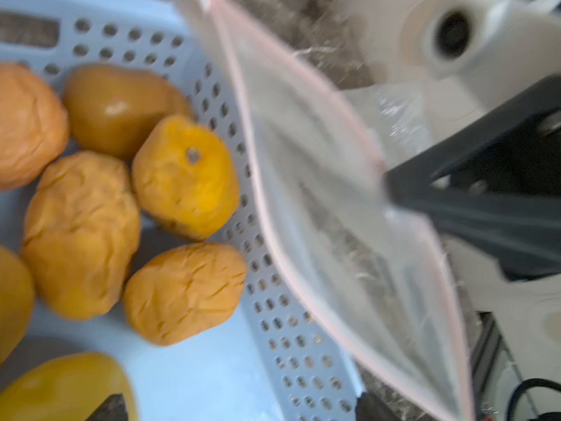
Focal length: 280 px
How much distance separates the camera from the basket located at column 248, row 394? The camera sees the basket located at column 248, row 394 at a depth of 22.3cm.
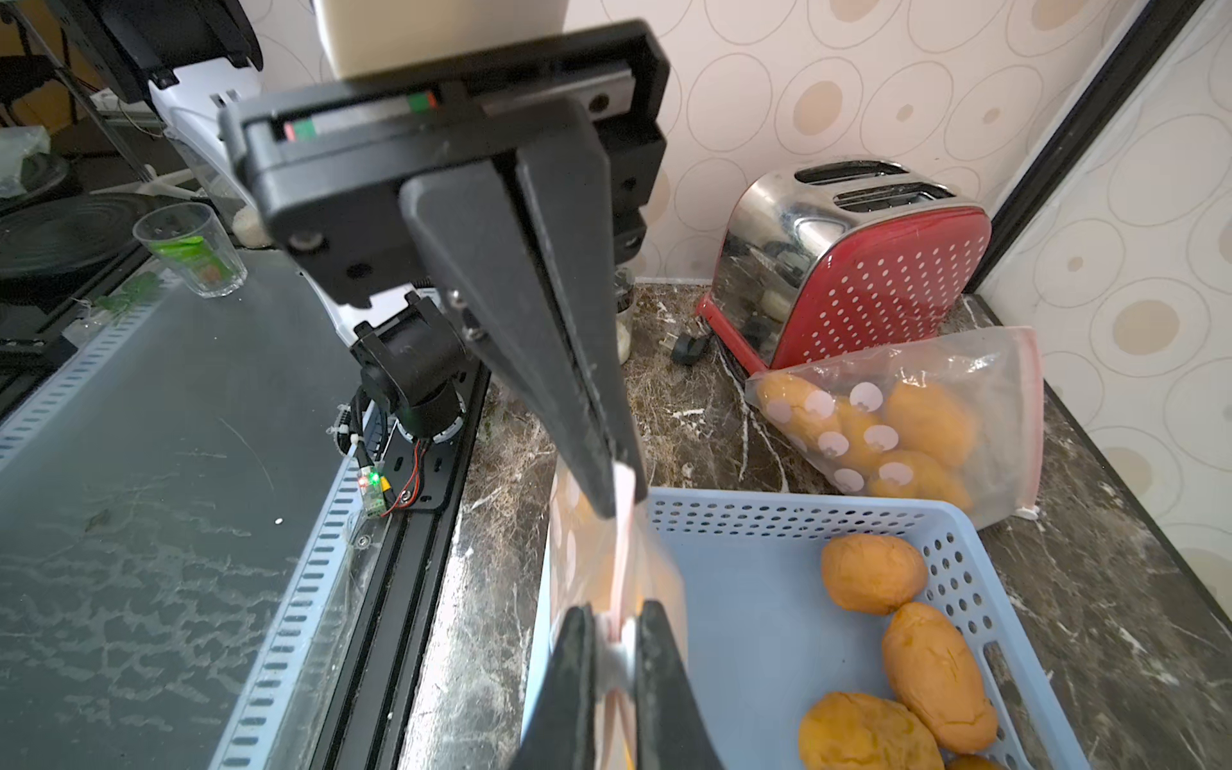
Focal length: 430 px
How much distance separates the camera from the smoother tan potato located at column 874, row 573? The camera sees the smoother tan potato located at column 874, row 573 at a depth of 34.7cm.
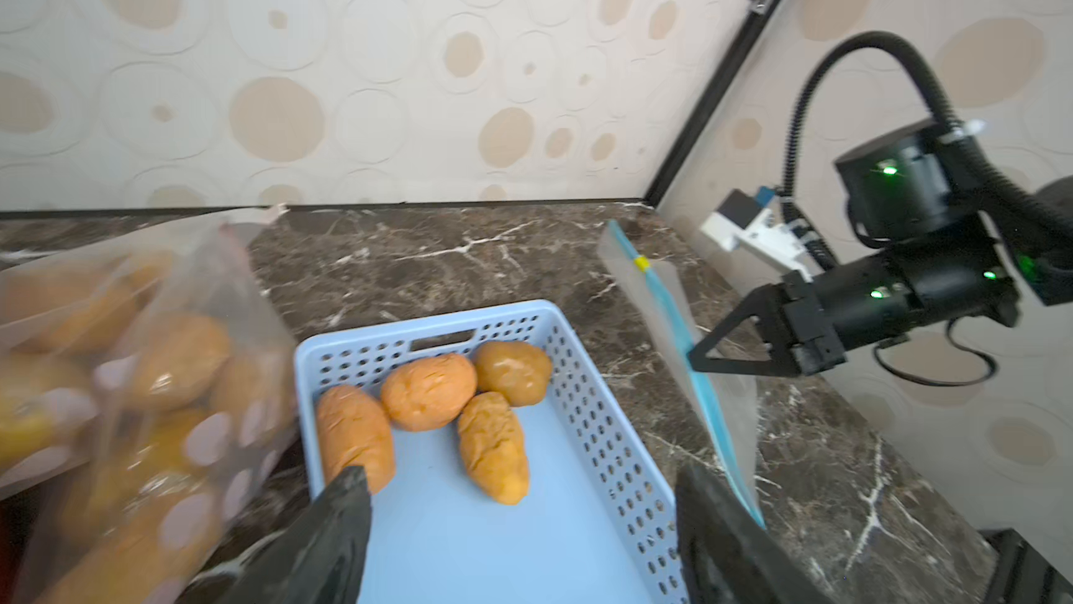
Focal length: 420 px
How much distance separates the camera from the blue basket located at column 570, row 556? The camera sees the blue basket located at column 570, row 556 at a depth of 35.7cm.
